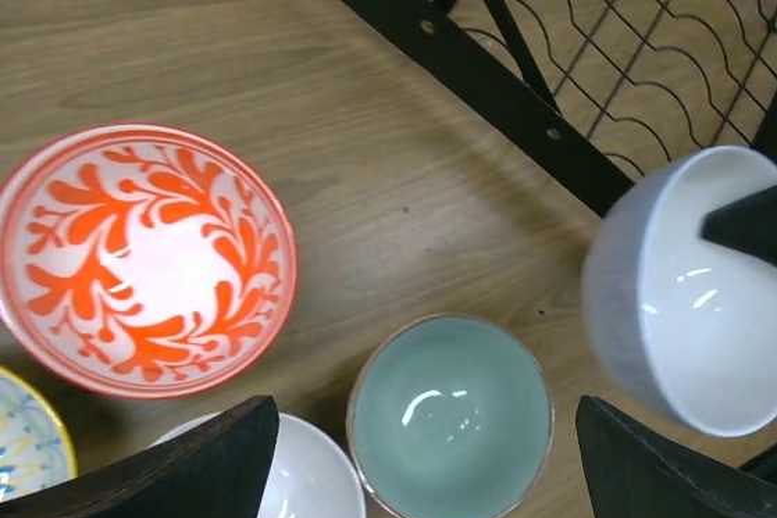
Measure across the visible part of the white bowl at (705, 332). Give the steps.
Physical size: about 11.0 cm
Edges: (663, 169), (738, 435)
Apparent size = sqrt((738 - 663)^2 + (435 - 169)^2) = 276 px
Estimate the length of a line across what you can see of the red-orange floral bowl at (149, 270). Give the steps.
Physical size: about 11.3 cm
Edges: (149, 125), (149, 397)
Apparent size = 397 - 125 = 272 px
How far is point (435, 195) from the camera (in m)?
0.36
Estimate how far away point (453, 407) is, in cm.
34.1
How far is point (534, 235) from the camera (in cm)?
39.0
